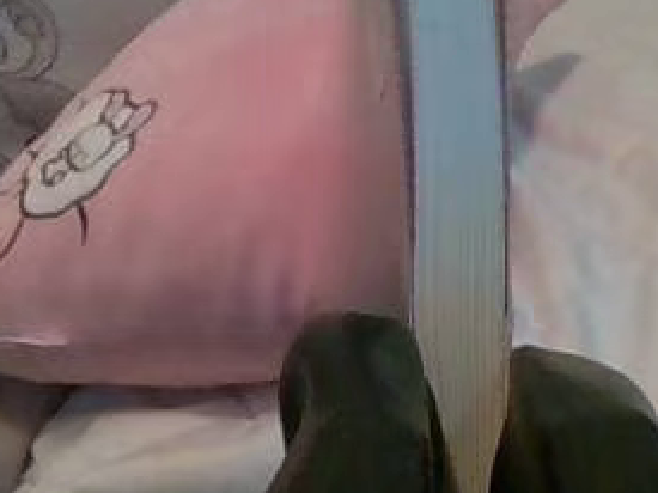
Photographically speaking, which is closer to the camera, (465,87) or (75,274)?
(465,87)

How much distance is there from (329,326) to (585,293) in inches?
14.68

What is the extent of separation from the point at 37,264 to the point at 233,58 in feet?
0.428

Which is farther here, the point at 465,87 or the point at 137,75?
the point at 137,75

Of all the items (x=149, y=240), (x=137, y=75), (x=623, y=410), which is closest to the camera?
(x=623, y=410)

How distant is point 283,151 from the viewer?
410 millimetres

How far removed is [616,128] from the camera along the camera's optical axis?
0.574 meters

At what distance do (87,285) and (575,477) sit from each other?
1.226 feet

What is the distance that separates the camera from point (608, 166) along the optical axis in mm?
536

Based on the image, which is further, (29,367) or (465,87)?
(29,367)

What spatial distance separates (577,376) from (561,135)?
52.8 centimetres

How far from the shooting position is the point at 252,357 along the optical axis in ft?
1.345

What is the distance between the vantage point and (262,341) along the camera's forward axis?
1.323 ft

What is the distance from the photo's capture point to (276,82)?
0.443 meters

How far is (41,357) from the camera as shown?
44.0cm

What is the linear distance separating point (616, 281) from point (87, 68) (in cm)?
36.1

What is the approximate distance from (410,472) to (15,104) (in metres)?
0.553

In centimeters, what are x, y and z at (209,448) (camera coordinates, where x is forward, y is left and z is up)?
(41.4, 5.0, -8.5)

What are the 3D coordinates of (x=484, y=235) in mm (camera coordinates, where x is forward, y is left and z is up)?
(83, -13, 1)

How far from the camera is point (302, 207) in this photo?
398 mm

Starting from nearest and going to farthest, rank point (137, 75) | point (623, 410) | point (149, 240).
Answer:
point (623, 410) → point (149, 240) → point (137, 75)

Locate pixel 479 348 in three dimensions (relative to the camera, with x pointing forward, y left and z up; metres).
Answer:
(0.082, -0.013, -0.009)

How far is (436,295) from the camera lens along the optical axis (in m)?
0.083
